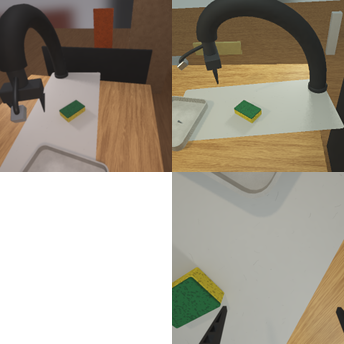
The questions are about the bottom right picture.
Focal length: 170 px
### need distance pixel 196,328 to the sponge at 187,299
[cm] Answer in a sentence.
The real-world distance between pixel 196,328 and the sponge at 187,299 is approximately 11.6cm.

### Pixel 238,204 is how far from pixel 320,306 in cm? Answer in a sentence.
A string stretched from pixel 320,306 to pixel 238,204 would measure 22.4cm.

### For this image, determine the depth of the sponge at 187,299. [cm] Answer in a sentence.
Seen from the camera, the sponge at 187,299 lies at a depth of 25.9cm.

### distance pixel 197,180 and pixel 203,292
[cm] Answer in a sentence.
Going straight from pixel 197,180 to pixel 203,292 covers 15.1cm.

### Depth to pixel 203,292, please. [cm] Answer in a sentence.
The depth of pixel 203,292 is 25.1cm.

